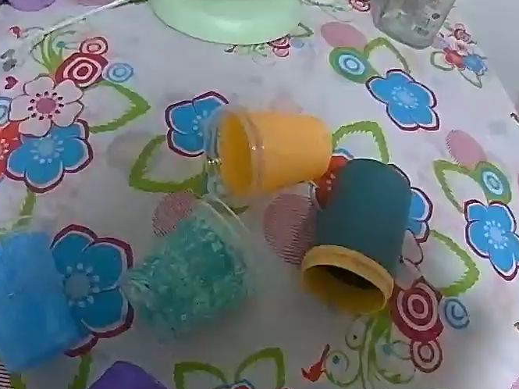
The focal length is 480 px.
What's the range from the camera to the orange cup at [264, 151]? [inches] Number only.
12.9
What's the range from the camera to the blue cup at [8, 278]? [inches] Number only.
10.4
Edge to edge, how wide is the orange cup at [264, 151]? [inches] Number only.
2.4
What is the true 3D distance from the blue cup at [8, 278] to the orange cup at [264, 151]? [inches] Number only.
7.4
